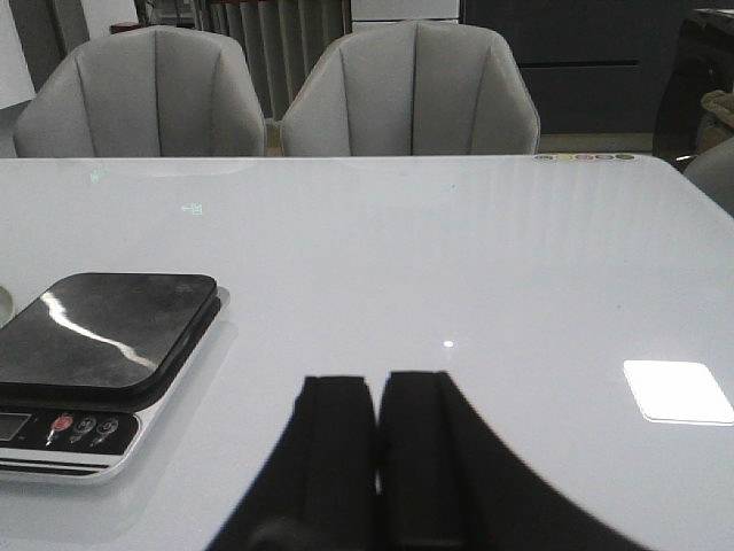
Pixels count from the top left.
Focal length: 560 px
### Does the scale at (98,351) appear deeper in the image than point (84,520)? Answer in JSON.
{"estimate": true}

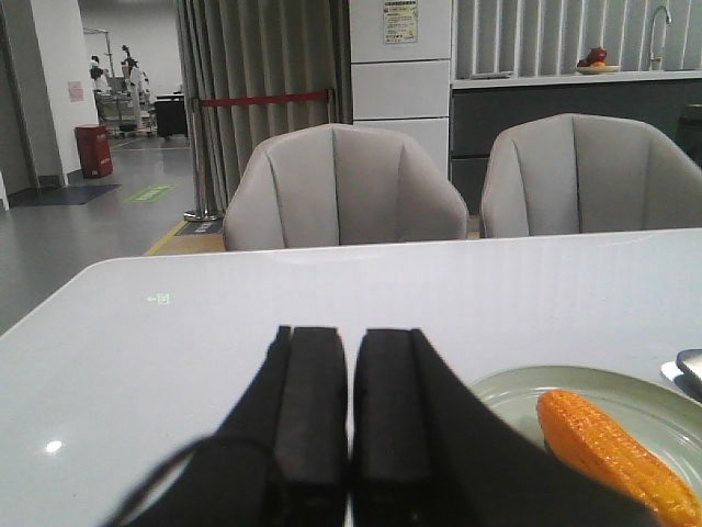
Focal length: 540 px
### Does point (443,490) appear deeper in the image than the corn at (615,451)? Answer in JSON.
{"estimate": false}

